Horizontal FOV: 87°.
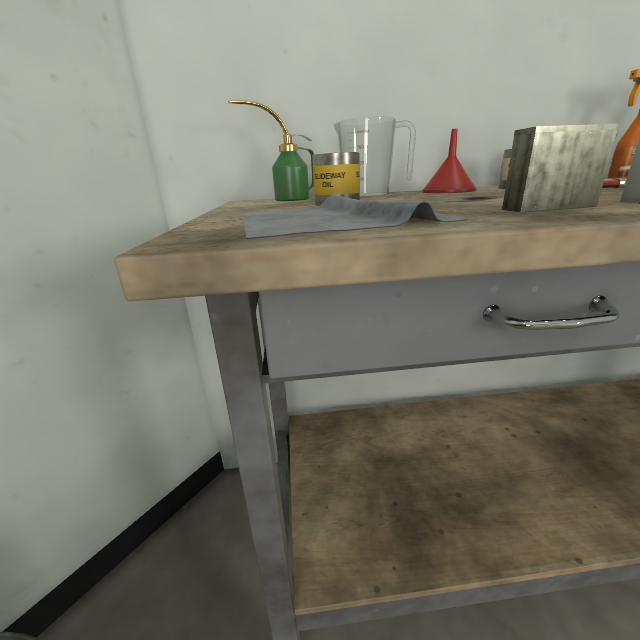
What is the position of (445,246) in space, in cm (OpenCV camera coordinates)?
(10.5, -6.2, 28.0)

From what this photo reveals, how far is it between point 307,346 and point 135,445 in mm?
750

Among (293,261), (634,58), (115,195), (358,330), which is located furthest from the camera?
(634,58)

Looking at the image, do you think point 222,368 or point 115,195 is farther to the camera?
point 115,195

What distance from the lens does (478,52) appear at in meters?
0.754

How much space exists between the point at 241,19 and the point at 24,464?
1.013m

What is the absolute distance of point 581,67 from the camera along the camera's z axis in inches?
31.00

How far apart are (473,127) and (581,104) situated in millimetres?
275

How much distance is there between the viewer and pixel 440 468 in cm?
82.8

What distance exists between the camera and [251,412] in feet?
1.301

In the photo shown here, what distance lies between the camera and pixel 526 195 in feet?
1.217

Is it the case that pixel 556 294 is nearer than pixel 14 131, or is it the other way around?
pixel 556 294

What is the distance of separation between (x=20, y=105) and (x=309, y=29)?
567 millimetres

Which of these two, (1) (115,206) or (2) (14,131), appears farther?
(1) (115,206)

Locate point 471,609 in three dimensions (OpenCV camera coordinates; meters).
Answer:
(0.348, 0.664, 0.764)

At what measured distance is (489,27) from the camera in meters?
0.738

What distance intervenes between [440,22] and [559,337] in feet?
2.445

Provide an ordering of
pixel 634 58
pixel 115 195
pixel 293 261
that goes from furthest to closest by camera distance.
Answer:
pixel 634 58
pixel 115 195
pixel 293 261

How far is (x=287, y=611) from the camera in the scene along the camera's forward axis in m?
0.567

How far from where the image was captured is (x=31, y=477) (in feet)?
2.261

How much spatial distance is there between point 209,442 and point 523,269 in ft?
3.465

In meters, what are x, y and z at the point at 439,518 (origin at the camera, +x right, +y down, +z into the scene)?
(0.255, 0.424, 0.710)

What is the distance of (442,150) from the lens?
82.8 cm
